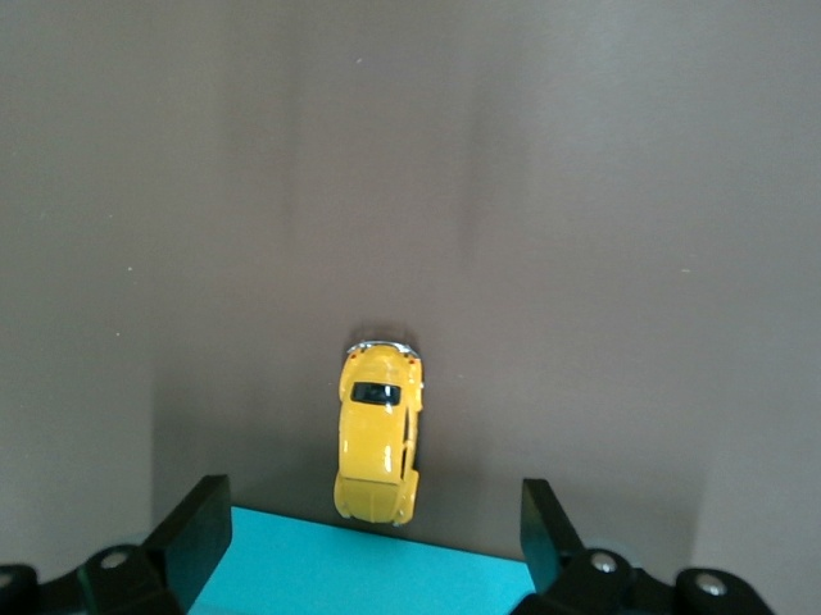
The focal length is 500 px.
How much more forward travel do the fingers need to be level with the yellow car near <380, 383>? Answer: Approx. 103 mm.
